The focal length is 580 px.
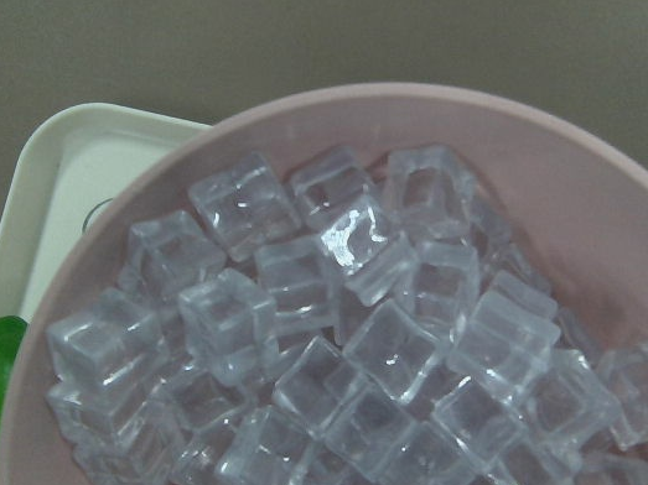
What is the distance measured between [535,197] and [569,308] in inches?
1.97

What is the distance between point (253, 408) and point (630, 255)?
0.120 metres

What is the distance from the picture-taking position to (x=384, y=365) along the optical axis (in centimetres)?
17.1

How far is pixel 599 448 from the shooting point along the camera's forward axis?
0.173 m

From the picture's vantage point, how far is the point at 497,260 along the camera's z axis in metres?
0.194

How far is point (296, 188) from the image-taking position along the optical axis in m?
0.175

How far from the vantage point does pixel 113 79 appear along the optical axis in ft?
0.864

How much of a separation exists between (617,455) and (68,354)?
16.3 centimetres

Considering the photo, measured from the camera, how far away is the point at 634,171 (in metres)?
0.141

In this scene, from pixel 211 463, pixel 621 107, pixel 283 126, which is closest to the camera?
pixel 283 126

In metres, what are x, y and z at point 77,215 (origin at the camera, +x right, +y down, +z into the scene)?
(-0.109, -0.012, 0.257)

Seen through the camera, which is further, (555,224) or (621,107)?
(621,107)

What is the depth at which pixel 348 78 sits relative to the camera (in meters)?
0.253

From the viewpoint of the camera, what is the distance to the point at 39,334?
15.2 cm

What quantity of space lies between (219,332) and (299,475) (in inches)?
1.97

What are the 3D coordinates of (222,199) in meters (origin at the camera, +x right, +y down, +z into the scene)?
(-0.029, -0.012, 0.164)

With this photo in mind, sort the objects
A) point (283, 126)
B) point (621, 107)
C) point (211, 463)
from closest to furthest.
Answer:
point (283, 126) → point (211, 463) → point (621, 107)

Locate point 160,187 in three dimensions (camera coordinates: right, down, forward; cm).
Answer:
(-4.4, -1.5, 15.6)

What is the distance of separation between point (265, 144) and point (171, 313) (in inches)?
2.27

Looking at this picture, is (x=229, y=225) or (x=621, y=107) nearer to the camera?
(x=229, y=225)

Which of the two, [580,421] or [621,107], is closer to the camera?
[580,421]

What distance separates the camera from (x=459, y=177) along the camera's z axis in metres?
0.176

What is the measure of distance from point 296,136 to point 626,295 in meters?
0.113
